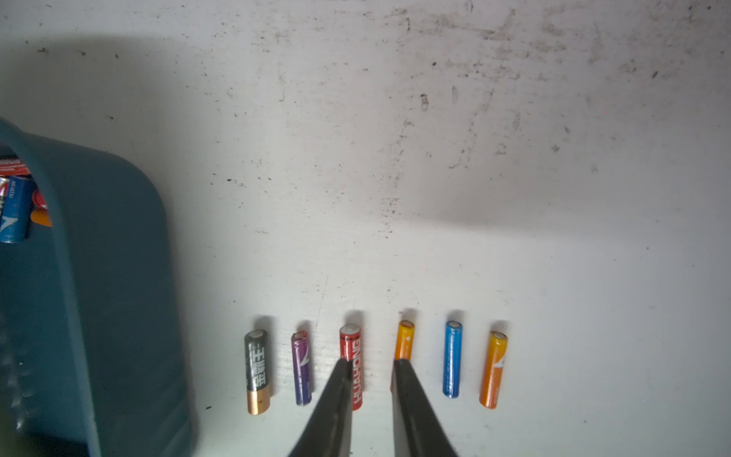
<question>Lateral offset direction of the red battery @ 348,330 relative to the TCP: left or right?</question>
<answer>left</answer>
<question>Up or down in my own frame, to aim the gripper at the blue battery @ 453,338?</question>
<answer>down</answer>
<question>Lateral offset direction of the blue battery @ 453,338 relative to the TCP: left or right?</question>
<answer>right</answer>
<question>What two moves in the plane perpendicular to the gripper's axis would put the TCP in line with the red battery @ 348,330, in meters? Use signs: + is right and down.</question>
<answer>[-0.011, 0.035]</answer>
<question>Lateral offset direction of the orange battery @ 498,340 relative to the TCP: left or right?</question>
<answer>right</answer>
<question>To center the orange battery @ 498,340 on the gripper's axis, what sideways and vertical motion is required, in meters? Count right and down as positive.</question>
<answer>[0.078, 0.036]</answer>
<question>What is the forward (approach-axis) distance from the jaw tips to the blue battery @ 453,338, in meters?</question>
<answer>0.047</answer>
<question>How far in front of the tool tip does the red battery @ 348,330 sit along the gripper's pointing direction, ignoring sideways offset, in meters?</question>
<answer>0.051</answer>
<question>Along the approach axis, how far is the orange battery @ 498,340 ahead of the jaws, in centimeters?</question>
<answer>4.7</answer>
